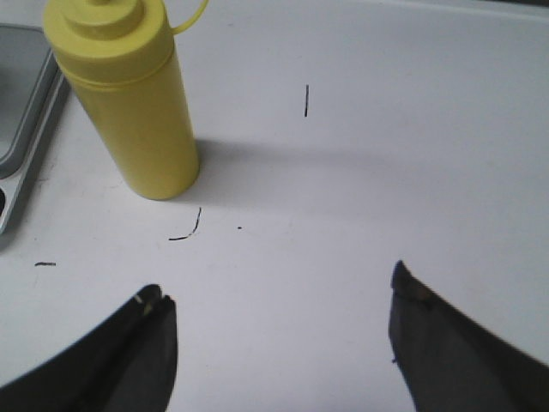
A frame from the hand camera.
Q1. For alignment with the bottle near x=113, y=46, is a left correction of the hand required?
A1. Yes

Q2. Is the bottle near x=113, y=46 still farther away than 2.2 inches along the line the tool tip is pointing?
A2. Yes

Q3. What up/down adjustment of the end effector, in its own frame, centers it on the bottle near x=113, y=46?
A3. Up by 2.6 inches

